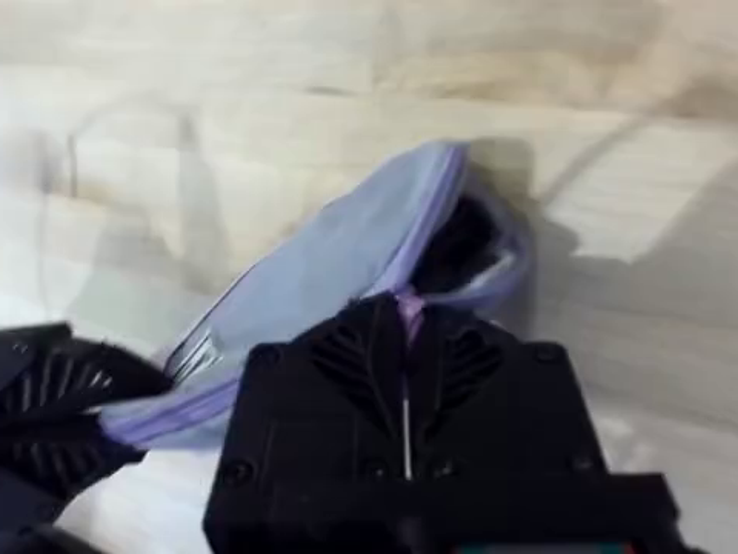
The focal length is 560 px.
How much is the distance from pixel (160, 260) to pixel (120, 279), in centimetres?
Around 4.4 cm.

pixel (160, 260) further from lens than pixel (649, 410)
Yes.

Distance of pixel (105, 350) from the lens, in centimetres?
Around 28.0 cm.

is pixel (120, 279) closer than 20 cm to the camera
No.

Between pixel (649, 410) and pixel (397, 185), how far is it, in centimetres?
Around 16.4 cm.

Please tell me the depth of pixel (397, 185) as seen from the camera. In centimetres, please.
Around 26.8 cm.

